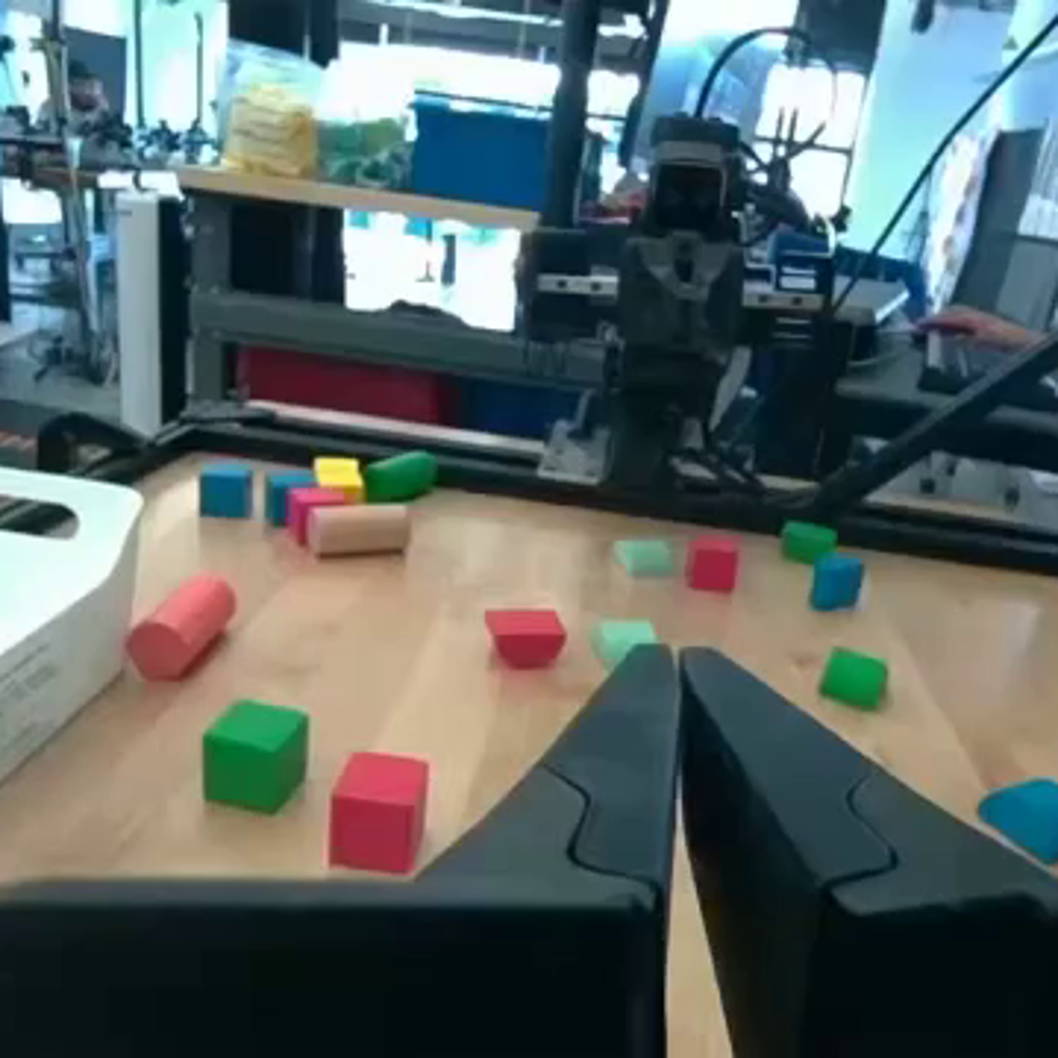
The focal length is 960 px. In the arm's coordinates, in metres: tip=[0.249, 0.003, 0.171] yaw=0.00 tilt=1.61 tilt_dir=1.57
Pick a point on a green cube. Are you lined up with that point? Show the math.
Green cube: at (251, 753)
Where the gripper would land, going straight down: below the image
Error right in the image: about -0.119 m
Error up in the image: about 0.219 m
Image right, in the arm's axes = (cos(yaw), sin(yaw)) = (cos(0.00), sin(0.00)) = (1.000, 0.000)
Image up, in the arm's axes = (-sin(yaw), cos(yaw)) = (0.000, 1.000)
Move = error right * image right + error up * image up = -0.119 * (1.000, 0.000) + 0.219 * (0.000, 1.000) = (-0.119, 0.219) m
Target = tip + move = (0.249, 0.003) + (-0.119, 0.219) = (0.130, 0.222) m
Length of the move = sqrt((-0.119)^2 + 0.219^2) = 0.249 m
Lined up (within 0.02 m)? 0.249 >= 0.02, so no
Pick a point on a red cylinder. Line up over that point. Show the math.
Red cylinder: at (180, 624)
Where the gripper would land, going straight down: below the image
Error right in the image: about -0.181 m
Error up in the image: about 0.308 m
Image right, in the arm's axes = (cos(yaw), sin(yaw)) = (cos(0.00), sin(0.00)) = (1.000, 0.000)
Image up, in the arm's axes = (-sin(yaw), cos(yaw)) = (0.000, 1.000)
Move = error right * image right + error up * image up = -0.181 * (1.000, 0.000) + 0.308 * (0.000, 1.000) = (-0.181, 0.308) m
Target = tip + move = (0.249, 0.003) + (-0.181, 0.308) = (0.068, 0.311) m
Length of the move = sqrt((-0.181)^2 + 0.308^2) = 0.357 m
Already lined up (within 0.02 m)? 0.357 >= 0.02, so no
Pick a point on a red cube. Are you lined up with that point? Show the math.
Red cube: at (380, 809)
Where the gripper would land, going straight down: below the image
Error right in the image: about -0.065 m
Error up in the image: about 0.194 m
Image right, in the arm's axes = (cos(yaw), sin(yaw)) = (cos(0.00), sin(0.00)) = (1.000, 0.000)
Image up, in the arm's axes = (-sin(yaw), cos(yaw)) = (0.000, 1.000)
Move = error right * image right + error up * image up = -0.065 * (1.000, 0.000) + 0.194 * (0.000, 1.000) = (-0.065, 0.194) m
Target = tip + move = (0.249, 0.003) + (-0.065, 0.194) = (0.184, 0.197) m
Length of the move = sqrt((-0.065)^2 + 0.194^2) = 0.205 m
Lined up (within 0.02 m)? 0.205 >= 0.02, so no
